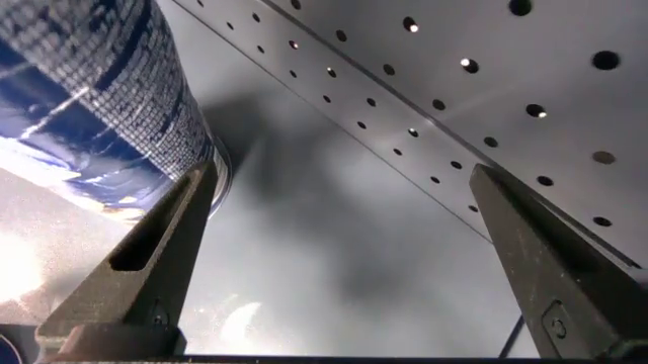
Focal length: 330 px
If you measured straight from the spot at <407, 59> to the spot at <548, 330> with a ruler, what would you get? Roughly is fine. Don't use digits. Answer: Nine centimetres
If you measured straight from the spot at <218, 349> to the spot at <143, 319> with a ruler, what would you get? Roughly is fine. Don't use digits. Answer: Twelve centimetres
If you measured straight from the spot at <198, 206> to the spot at <520, 225> with a ruler, what would you get? Roughly is fine. Don't use digits. Answer: Nine centimetres
For this image, determine the depth of the spot at <181, 188>. Roughly is fine. Don't use digits. Answer: Ten centimetres
How far from the camera would you say the spot at <218, 349> is? Roughly is fine. Don't use digits. Answer: Seventeen centimetres
The spot at <548, 330> and the spot at <198, 206>: which one is nearer to the camera? Answer: The spot at <548, 330>
What's the distance from my viewpoint to the spot at <407, 59>? Roughly is fine. Don't use digits. Answer: Twelve centimetres
